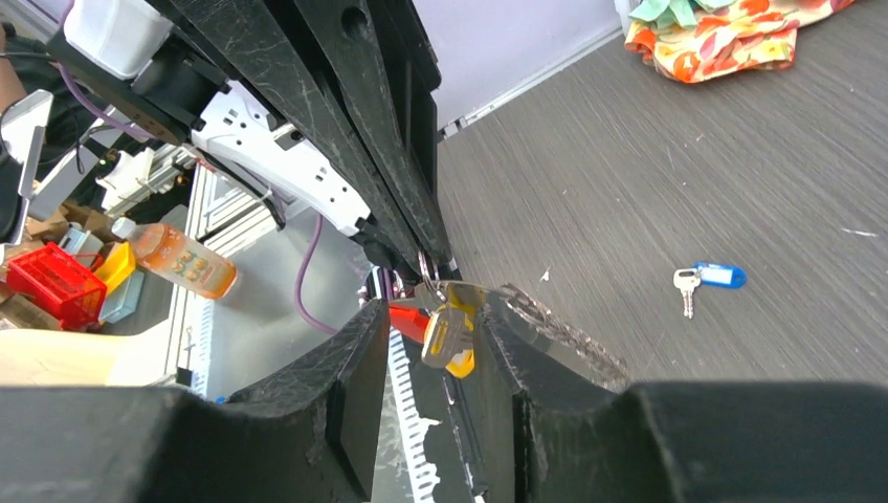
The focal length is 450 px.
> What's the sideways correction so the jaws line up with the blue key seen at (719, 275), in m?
Right 0.283 metres.
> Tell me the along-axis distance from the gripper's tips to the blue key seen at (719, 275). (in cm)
18.9 centimetres.
